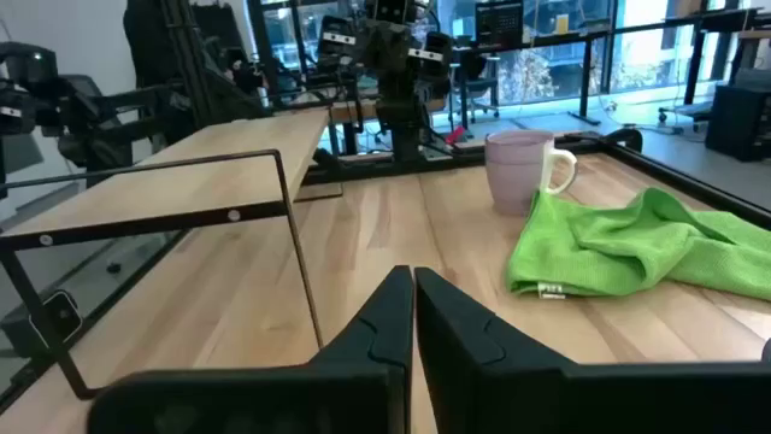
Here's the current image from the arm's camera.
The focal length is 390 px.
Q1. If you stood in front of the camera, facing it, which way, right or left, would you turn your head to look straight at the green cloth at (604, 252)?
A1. Left.

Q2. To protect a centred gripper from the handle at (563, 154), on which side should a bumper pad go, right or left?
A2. Right.

